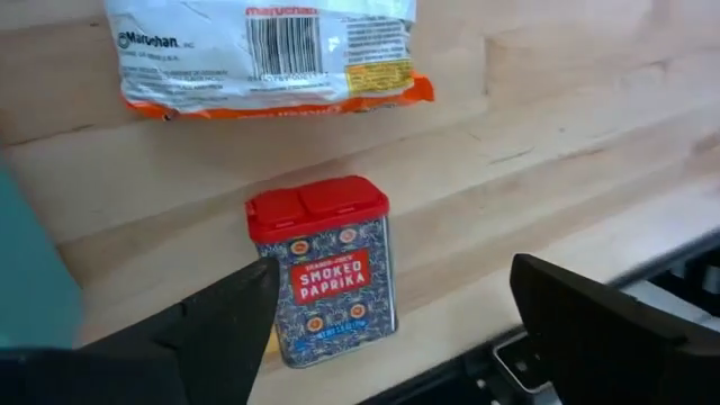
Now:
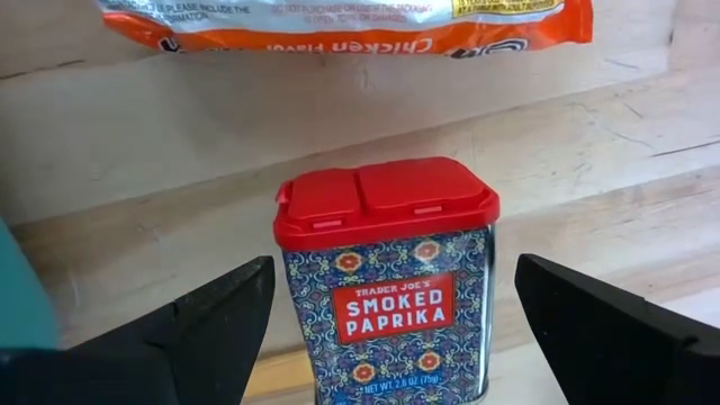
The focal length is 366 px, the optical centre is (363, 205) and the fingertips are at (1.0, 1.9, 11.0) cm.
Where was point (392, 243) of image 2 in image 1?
[326, 233]
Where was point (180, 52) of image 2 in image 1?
[172, 120]
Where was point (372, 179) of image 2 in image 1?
[309, 193]
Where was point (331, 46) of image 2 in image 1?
[277, 114]
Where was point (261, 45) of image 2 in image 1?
[233, 116]
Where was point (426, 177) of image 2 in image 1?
[343, 189]
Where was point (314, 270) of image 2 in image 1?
[278, 255]
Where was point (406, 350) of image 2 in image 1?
[341, 304]
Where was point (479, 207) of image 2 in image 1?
[378, 205]
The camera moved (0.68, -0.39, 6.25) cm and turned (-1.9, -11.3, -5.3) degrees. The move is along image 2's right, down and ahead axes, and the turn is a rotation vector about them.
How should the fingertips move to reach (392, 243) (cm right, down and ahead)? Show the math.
Same point in image 1: (326, 233)
Lens distortion: small
Corrected for the turn = (326, 233) rotated by (1.9, 11.3, 5.3) degrees = (396, 221)
Parallax in y = 221 - 243 = -22 px
Pixels from centre = 221 - 205 = 16 px
Depth = (focal length * move down - pixels from centre * move ahead) / parallax = (366 * (-0.39) - 16 * 6.25) / (-22) = (-142.74 - 100) / (-22) = -242.74 / (-22) = 11.0 cm
Right of the camera = (x - centre x) * depth / focal length = (392 - 363) * 11.0 / 366 = 0.9 cm
Down from the camera = (y - centre y) * depth / focal length = (243 - 205) * 11.0 / 366 = 1.1 cm
Offset = (right, down, depth) - fingertips = (0.9, 1.1, 11.0) - (1.0, 1.9, 11.0) = (-0.1, -0.8, 0.0) cm
Would closing now pinch that exact spot? yes
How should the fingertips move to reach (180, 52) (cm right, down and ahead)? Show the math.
Same point in image 1: (172, 120)
Lens distortion: small
Corrected for the turn = (172, 120) rotated by (1.9, 11.3, 5.3) degrees = (263, 101)
Parallax in x = 263 - 180 = 83 px
Pixels from centre = 263 - 363 = -100 px
Depth = (focal length * move right - pixels from centre * move ahead) / parallax = (366 * 0.68 - (-100) * 6.25) / 83 = (248.88 - (-625)) / 83 = 873.88 / 83 = 10.5 cm
Right of the camera = (x - centre x) * depth / focal length = (180 - 363) * 10.5 / 366 = -5.2 cm
Down from the camera = (y - centre y) * depth / focal length = (52 - 205) * 10.5 / 366 = -4.4 cm
Offset = (right, down, depth) - fingertips = (-5.2, -4.4, 10.5) - (1.0, 1.9, 11.0) = (-6.2, -6.3, -0.5) cm
Would closing now pinch that exact spot? no
